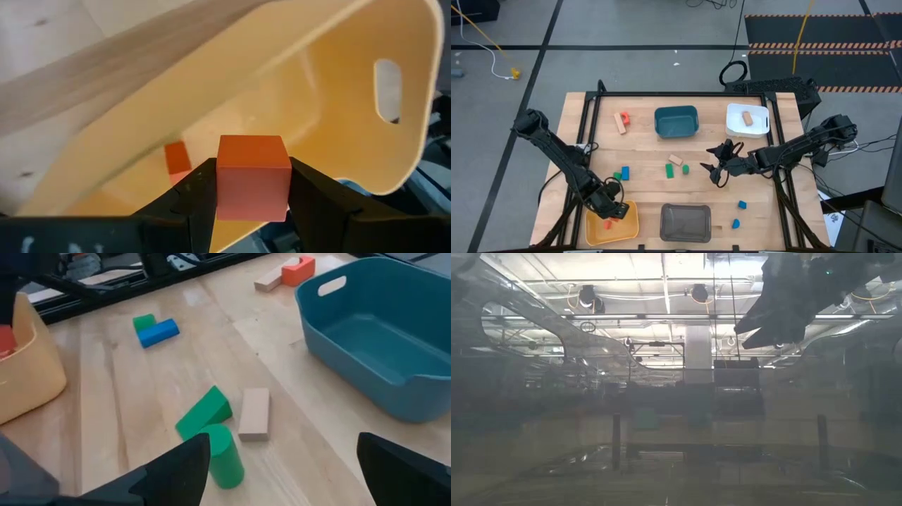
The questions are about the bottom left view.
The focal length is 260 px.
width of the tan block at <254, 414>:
1.1 inches
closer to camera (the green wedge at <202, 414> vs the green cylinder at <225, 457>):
the green cylinder
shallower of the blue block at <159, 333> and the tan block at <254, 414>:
the tan block
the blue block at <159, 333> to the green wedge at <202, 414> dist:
7.2 inches
